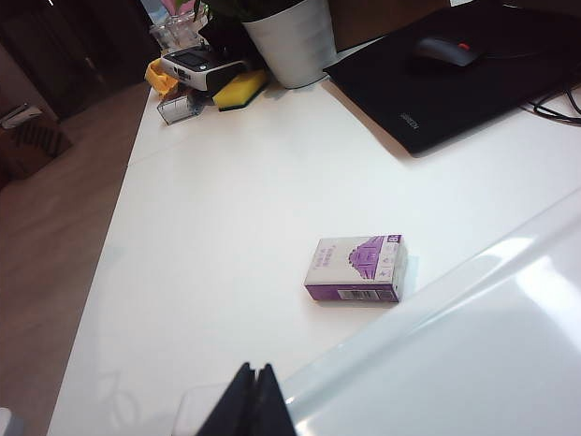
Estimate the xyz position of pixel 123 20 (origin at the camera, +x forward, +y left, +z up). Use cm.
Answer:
(441.1, 170.6, 203.0)

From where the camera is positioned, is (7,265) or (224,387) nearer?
(224,387)

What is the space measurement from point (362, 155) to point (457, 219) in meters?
0.17

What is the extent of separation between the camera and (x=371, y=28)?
792 millimetres

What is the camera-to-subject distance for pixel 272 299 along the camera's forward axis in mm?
387

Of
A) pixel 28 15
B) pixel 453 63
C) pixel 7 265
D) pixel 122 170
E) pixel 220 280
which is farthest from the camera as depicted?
pixel 28 15

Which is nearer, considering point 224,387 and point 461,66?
point 224,387

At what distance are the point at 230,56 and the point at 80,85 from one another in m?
4.73

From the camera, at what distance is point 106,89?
16.523 ft

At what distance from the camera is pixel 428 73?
1.840 ft

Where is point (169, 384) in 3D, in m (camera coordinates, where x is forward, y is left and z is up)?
(0.358, 0.100, -0.138)

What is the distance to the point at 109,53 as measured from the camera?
16.070 feet

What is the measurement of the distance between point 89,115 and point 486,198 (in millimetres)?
4994

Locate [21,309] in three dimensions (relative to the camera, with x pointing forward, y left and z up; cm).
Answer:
(210.1, 130.7, -44.3)

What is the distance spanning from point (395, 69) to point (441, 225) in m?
0.32

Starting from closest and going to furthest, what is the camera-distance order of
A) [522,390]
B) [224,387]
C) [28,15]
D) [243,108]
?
[522,390]
[224,387]
[243,108]
[28,15]

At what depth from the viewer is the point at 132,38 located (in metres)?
4.54

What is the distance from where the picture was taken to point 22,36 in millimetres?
4350

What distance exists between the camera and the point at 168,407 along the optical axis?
341 mm

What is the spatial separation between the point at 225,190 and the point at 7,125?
3.77 m

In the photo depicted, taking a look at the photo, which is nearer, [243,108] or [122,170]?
[243,108]

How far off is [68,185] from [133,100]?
1.55m

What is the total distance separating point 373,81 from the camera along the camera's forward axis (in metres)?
0.61
